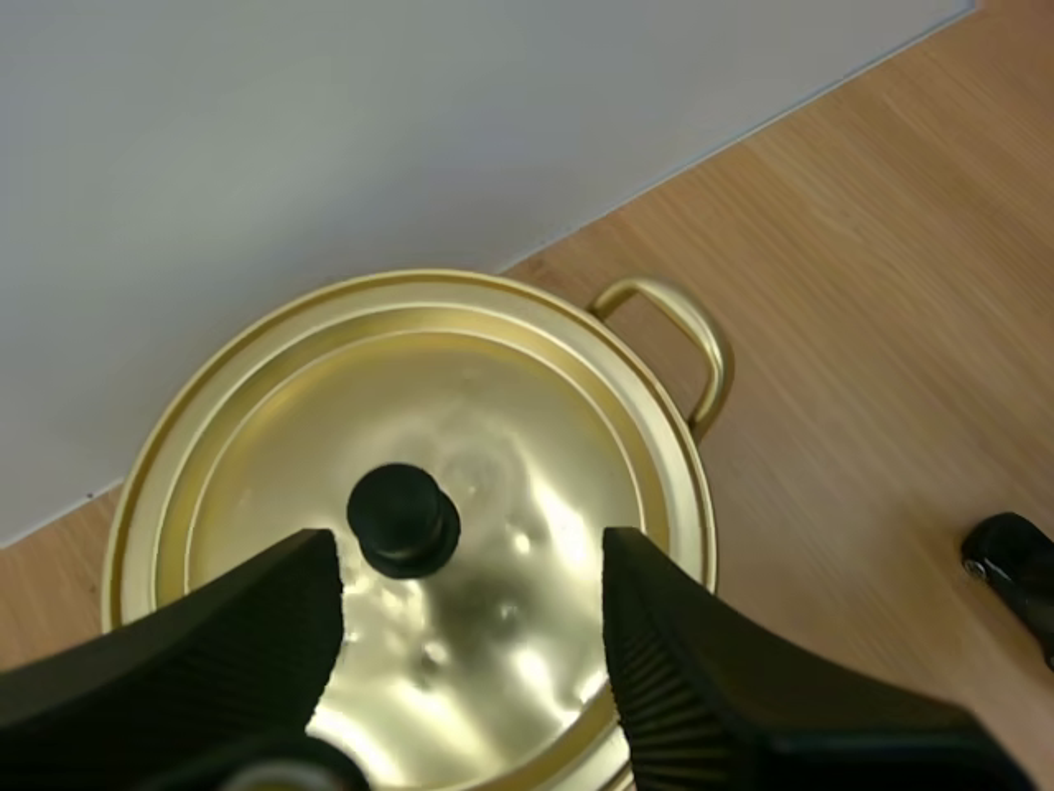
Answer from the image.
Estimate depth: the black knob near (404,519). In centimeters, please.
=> 15.8 centimeters
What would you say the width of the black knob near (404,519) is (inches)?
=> 1.0 inches
